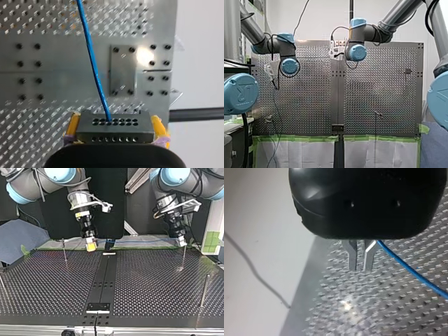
Measured from the camera, the surface at (261, 277) is 49.5 cm away.
Measured from the camera, the surface at (378, 273) is 40.3 cm away.
Measured from the camera, the surface at (353, 309) is 38.6 cm away.
Measured from the camera, the surface at (329, 269) is 44.3 cm away.
Measured from the camera, the surface at (284, 182) is 63.4 cm away.
Measured from the camera, the surface at (341, 302) is 40.0 cm away.
The distance from the camera to the surface at (396, 283) is 38.2 cm.
The actual distance between the surface at (341, 302) and the surface at (396, 283) is close to 10.8 cm.
